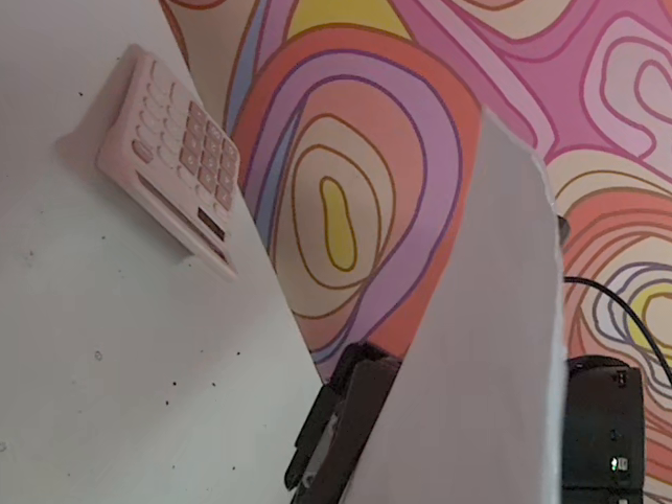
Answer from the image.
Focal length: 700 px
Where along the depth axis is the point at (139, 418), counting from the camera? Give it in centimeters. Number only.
52.3
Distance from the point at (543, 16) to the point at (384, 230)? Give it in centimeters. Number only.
25.5
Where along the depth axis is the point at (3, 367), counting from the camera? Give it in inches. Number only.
17.7
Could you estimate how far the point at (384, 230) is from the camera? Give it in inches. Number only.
28.1
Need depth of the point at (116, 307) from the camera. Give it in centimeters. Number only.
52.6
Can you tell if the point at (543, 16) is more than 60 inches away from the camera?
No.
